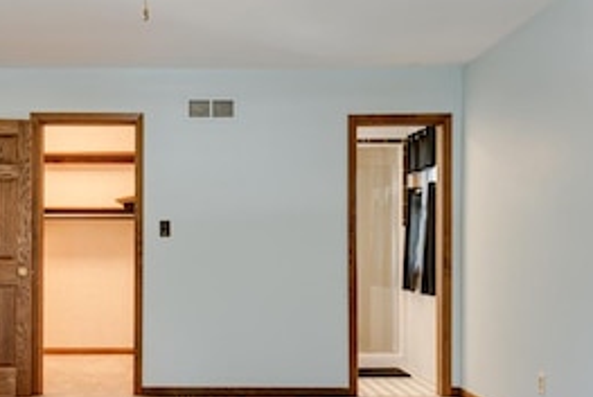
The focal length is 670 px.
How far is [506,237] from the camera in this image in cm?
466

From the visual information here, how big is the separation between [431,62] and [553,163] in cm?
158

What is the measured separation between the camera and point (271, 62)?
16.8 feet

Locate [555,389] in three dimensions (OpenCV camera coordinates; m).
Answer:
(1.44, 1.09, 3.92)

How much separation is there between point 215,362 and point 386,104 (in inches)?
94.7

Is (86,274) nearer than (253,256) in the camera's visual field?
No

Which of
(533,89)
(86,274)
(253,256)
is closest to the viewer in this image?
(533,89)

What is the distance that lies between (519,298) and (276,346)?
1.80m

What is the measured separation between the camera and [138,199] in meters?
5.09

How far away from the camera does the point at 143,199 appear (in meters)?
5.11

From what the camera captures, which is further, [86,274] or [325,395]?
[86,274]

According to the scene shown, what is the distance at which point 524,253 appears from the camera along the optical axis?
173 inches

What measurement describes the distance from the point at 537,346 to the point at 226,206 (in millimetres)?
2393

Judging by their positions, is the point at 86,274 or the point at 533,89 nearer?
the point at 533,89

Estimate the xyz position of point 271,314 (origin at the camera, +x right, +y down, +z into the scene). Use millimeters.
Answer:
(-212, 917, 5176)

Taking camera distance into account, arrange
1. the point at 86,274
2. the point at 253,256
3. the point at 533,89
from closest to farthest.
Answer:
the point at 533,89
the point at 253,256
the point at 86,274

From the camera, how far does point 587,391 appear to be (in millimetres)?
3604

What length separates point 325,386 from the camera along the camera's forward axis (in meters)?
5.17

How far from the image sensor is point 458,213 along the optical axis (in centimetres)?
541

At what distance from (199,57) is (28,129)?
1422 millimetres

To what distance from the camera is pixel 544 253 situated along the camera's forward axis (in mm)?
4132

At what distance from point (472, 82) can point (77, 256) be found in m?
4.51

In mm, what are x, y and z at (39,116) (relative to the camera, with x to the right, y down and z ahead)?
(-1994, -629, 5021)
